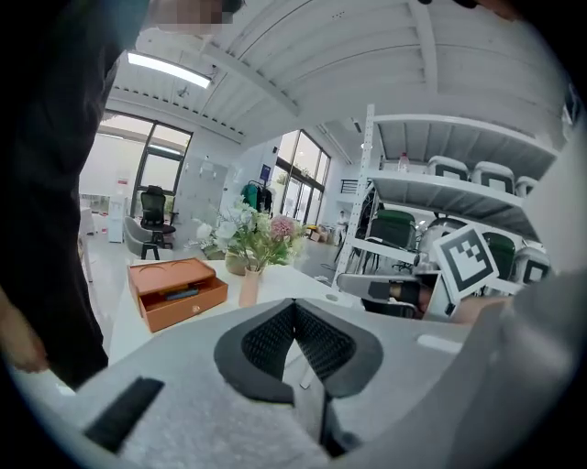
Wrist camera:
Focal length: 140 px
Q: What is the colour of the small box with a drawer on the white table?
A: The small box with a drawer is orange-brown.
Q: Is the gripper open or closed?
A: It is open.
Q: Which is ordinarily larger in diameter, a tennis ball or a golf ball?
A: A tennis ball.
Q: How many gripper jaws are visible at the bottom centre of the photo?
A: There are two gripper jaws visible.
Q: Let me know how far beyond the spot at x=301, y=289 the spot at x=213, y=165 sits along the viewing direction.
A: Roughly 1962 mm.
